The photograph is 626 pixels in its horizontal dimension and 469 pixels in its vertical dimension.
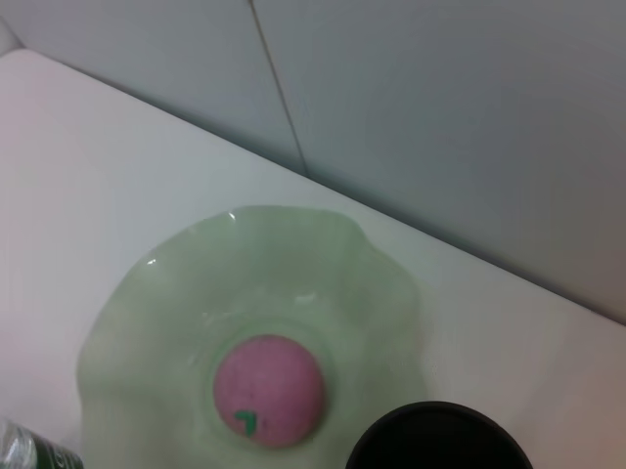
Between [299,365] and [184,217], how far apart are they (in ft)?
0.659

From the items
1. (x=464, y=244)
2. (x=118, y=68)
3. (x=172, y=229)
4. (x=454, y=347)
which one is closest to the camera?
(x=454, y=347)

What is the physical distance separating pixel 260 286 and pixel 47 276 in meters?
0.188

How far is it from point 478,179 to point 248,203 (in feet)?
0.650

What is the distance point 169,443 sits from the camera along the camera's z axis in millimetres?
372

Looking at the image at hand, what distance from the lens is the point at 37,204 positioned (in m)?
0.536

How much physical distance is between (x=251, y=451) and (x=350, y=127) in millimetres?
225

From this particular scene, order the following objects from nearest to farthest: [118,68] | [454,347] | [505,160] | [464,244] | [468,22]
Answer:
[468,22] < [505,160] < [454,347] < [464,244] < [118,68]

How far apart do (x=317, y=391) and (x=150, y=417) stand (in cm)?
11.1

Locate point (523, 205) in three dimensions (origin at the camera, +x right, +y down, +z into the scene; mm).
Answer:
(125, -19, 363)

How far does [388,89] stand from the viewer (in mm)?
360

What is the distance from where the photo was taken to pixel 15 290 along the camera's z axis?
19.11 inches

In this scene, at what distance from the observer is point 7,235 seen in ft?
1.711

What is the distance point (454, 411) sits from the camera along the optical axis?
10.54 inches

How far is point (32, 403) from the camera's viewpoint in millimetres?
424

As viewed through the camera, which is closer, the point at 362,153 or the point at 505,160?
the point at 505,160

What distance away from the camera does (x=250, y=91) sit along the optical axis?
0.464 metres

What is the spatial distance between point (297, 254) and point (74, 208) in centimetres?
23.1

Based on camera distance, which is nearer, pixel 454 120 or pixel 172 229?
pixel 454 120

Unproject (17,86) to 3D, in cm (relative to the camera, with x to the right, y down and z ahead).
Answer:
(-32.4, -16.1, 64.2)

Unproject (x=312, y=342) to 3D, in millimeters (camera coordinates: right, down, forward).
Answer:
(-5, 73, 407)

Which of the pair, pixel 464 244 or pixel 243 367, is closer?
pixel 243 367

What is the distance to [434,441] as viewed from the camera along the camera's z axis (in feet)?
0.954
